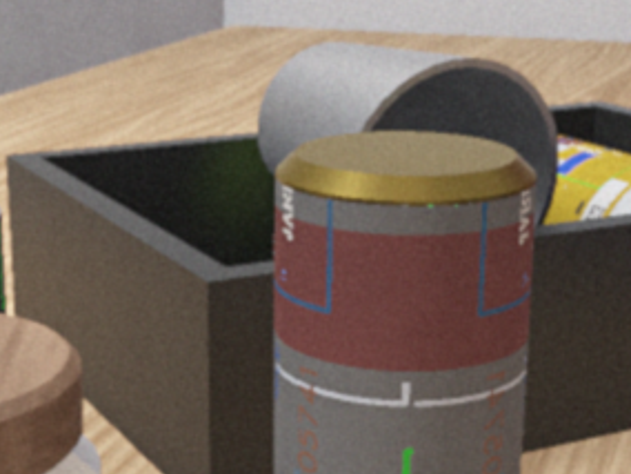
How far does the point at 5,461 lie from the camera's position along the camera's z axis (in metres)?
0.22

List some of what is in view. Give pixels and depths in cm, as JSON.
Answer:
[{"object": "can", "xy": [398, 448], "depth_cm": 28.5}]

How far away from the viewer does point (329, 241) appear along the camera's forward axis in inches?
10.98

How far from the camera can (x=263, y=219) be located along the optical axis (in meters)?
0.63

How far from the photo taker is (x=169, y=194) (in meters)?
0.61
